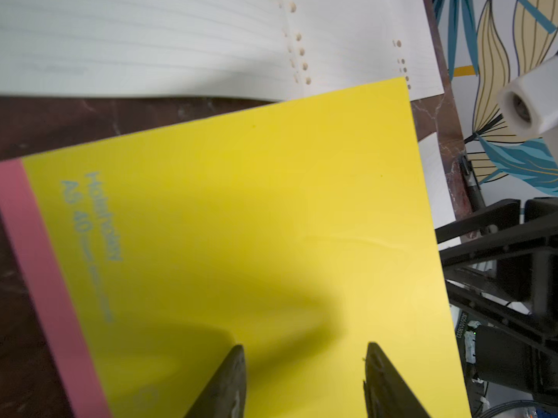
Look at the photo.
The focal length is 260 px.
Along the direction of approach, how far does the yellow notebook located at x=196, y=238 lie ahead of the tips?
13 millimeters.
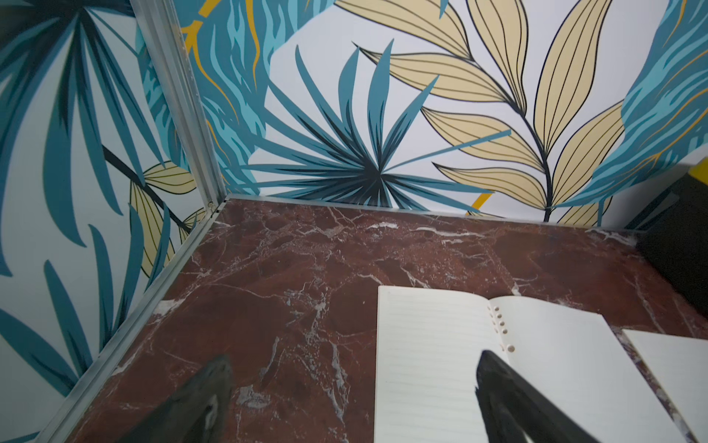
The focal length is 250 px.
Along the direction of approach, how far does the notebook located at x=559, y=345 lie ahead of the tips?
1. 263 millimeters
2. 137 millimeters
2.
